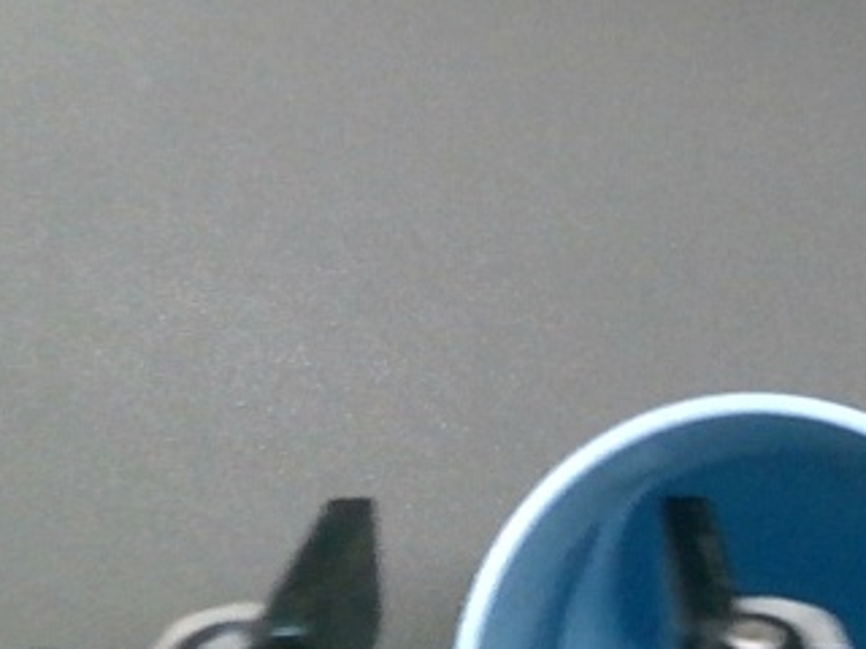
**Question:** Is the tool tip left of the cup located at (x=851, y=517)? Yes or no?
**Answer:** Yes

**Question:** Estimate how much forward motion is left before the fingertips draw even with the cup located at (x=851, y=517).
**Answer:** In the pointing direction, the distance still to close between the jaws and the cup located at (x=851, y=517) is 19 millimetres.

